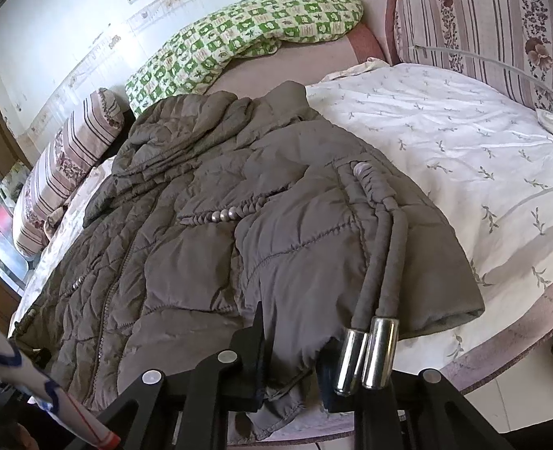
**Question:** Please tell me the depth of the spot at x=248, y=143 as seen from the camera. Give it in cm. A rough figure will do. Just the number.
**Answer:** 36

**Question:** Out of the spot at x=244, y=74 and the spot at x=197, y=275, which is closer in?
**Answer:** spot at x=197, y=275

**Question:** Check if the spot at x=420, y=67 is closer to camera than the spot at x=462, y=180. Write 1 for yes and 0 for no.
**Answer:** 0

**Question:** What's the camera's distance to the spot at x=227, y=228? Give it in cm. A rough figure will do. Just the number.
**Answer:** 20

